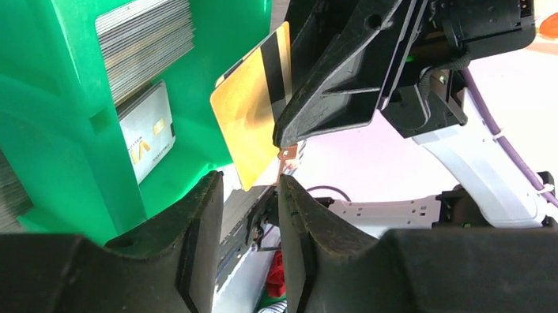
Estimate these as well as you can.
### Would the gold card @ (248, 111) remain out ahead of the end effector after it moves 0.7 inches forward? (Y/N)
Y

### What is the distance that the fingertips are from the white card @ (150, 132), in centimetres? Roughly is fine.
approximately 9 centimetres

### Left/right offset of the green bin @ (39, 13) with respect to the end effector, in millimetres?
left 40 millimetres

